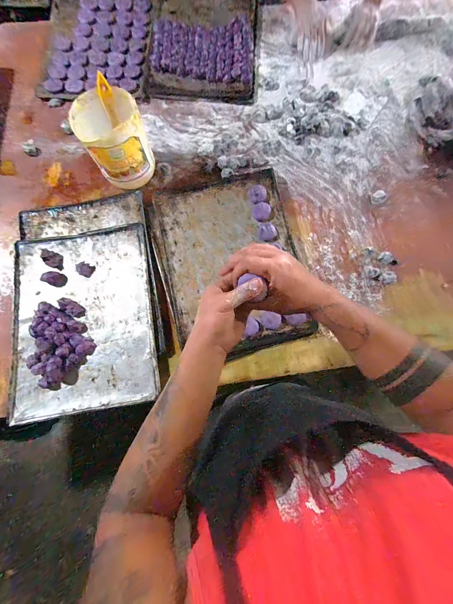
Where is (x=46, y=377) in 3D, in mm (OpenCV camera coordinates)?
(-403, 170, 545)

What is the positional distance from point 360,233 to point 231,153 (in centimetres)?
43.4

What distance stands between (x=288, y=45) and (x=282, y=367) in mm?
1041

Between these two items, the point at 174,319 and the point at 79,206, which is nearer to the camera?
the point at 174,319

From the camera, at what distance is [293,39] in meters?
0.798

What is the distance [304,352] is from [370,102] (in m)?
0.802

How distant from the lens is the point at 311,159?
2.347 ft

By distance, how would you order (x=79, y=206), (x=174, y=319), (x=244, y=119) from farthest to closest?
(x=244, y=119) → (x=79, y=206) → (x=174, y=319)

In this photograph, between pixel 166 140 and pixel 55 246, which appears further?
pixel 166 140

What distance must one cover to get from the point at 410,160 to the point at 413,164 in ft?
0.047

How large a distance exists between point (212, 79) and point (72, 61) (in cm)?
43.8

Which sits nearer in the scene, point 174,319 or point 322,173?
point 174,319

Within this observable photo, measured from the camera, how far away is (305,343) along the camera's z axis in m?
0.606

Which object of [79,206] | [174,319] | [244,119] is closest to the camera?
[174,319]

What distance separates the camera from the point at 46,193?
2.306 ft

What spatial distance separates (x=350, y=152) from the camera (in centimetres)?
72.6

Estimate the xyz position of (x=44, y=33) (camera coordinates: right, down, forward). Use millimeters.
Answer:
(-607, -892, 811)

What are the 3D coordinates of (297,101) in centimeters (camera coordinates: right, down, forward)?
(21.6, -61.0, 74.2)

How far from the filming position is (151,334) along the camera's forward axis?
1.932ft

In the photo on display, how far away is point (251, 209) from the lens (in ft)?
2.104

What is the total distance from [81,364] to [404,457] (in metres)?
0.621

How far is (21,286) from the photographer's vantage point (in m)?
0.606

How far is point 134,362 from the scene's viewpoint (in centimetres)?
57.7
